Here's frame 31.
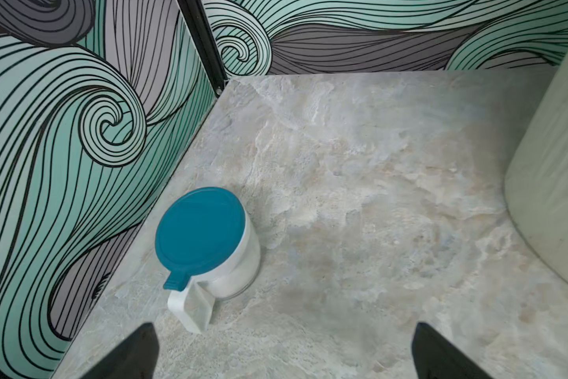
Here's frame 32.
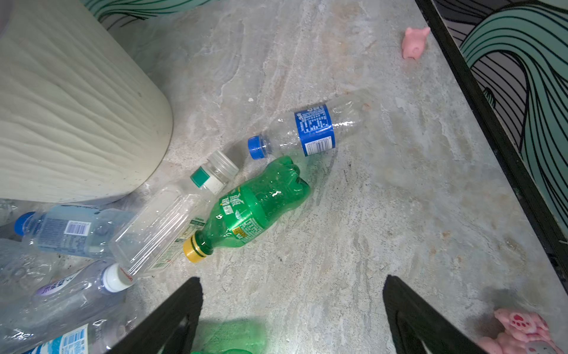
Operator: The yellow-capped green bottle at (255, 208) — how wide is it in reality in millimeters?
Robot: 58 millimeters
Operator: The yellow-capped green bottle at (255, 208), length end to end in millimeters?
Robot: 135 millimeters
